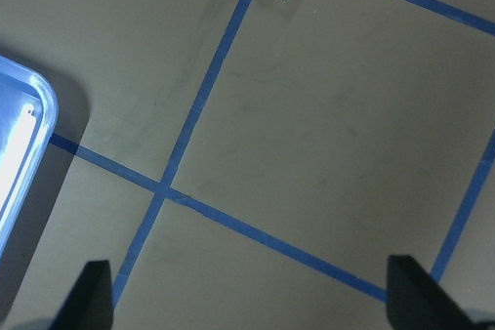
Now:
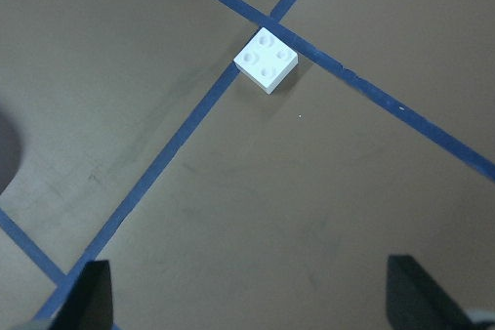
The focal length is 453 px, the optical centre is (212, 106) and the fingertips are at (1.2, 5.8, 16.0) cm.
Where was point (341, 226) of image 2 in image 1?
[365, 87]
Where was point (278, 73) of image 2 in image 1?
out of view
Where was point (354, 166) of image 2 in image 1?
[366, 40]
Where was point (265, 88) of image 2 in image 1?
out of view
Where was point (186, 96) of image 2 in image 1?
[217, 17]
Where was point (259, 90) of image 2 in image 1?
out of view
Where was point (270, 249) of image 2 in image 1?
[315, 119]
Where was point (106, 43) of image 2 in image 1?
out of view
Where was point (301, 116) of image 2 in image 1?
[315, 11]
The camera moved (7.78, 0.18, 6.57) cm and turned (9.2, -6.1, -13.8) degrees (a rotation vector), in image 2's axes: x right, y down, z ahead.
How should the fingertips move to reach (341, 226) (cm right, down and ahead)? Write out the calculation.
In image 1: (365, 87)
Lens distortion: small
Without the rotation = (365, 87) rotated by (-9.2, 6.1, 13.8) degrees = (414, 206)
Shift in x = 414 - 341 = 73 px
Pixels from centre = 414 - 212 = 202 px
Depth = (focal length * move right - pixels from centre * move ahead) / shift = (453 * 7.78 - 202 * 6.57) / 73 = (3524.34 - 1327.14) / 73 = 2197.2 / 73 = 30.1 cm
Right of the camera = (x - centre x) * depth / focal length = (341 - 212) * 30.1 / 453 = 8.6 cm
Down from the camera = (y - centre y) * depth / focal length = (226 - 106) * 30.1 / 453 = 8.0 cm
From the fingertips = (right, down, depth) - fingertips = (8.6, 8.0, 30.1) - (1.2, 5.8, 16.0) = (7.4, 2.2, 14.1) cm
Is that point where the fingertips would close? no
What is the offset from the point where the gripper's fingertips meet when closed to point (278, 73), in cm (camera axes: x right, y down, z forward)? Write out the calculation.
In image 1: out of view, so can't triangulate
Depth ≈ 30.8 cm
Right of the camera = (x - centre x) * depth / focal length = (278 - 212) * 30.8 / 453 = 4.5 cm
Down from the camera = (y - centre y) * depth / focal length = (73 - 106) * 30.8 / 453 = -2.2 cm
From the fingertips = (right, down, depth) - fingertips = (4.5, -2.2, 30.8) - (1.2, 5.8, 16.0) = (3.3, -8.0, 14.8) cm
Is that point where the fingertips would close? no
